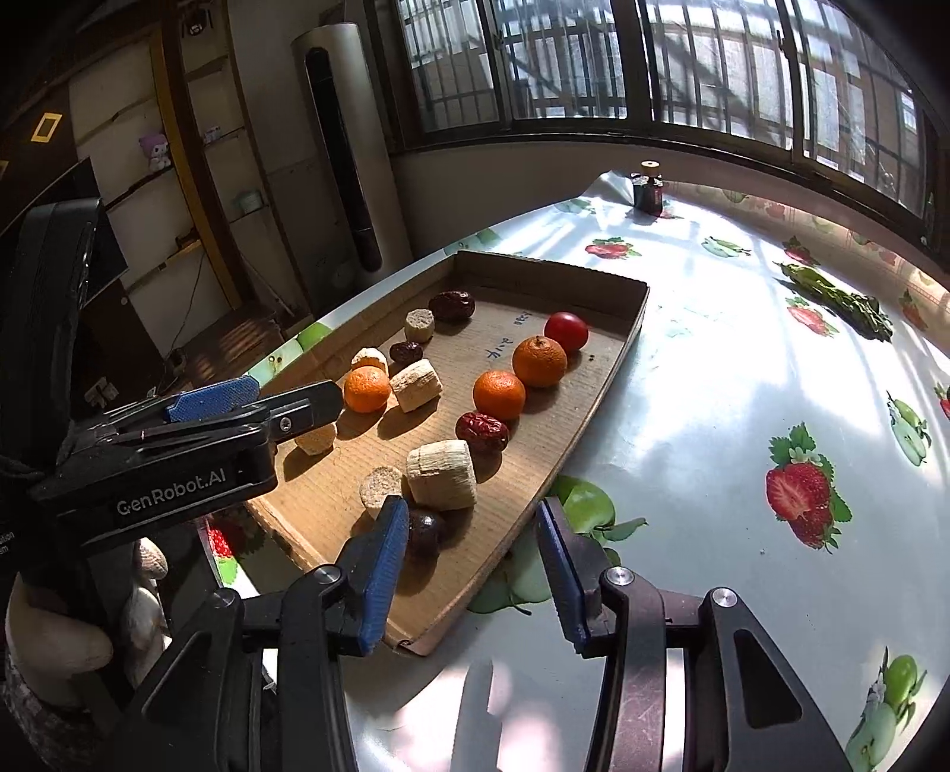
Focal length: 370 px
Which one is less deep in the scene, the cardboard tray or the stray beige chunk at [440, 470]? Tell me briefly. the stray beige chunk
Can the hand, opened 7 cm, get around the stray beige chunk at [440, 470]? yes
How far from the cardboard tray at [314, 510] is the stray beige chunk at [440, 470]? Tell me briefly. 9.0 cm
